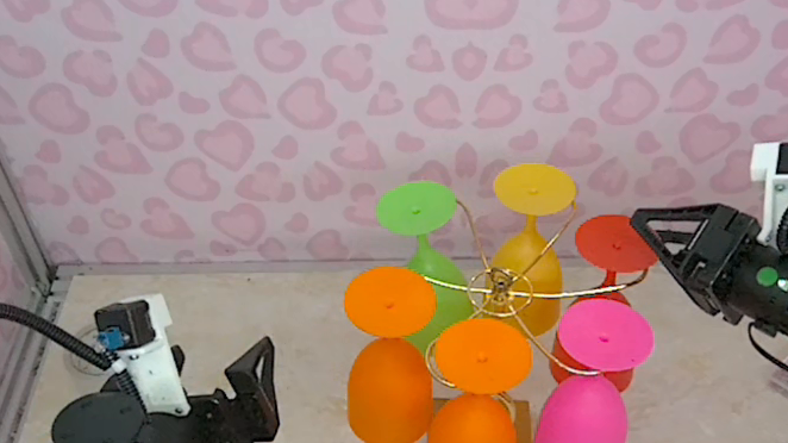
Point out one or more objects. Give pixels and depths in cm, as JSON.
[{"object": "green wine glass", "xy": [421, 208], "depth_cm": 82.3}]
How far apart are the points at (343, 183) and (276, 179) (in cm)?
8.6
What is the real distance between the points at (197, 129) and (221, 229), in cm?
16.2
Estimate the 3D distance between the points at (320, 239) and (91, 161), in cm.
31.1
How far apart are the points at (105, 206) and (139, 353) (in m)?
0.622
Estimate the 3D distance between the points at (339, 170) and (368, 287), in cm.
45.6
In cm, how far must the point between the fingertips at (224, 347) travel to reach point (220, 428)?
10.7
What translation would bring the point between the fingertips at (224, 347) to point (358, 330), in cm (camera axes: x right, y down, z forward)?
11.8, -1.4, -4.6
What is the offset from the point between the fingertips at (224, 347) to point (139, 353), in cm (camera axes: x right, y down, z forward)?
-3.2, 0.4, -12.8
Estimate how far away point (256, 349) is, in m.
0.712
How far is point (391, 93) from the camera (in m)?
1.066
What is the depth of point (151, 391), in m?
0.655
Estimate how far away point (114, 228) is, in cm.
121.5
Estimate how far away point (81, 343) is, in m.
0.607
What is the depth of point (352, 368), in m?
0.811
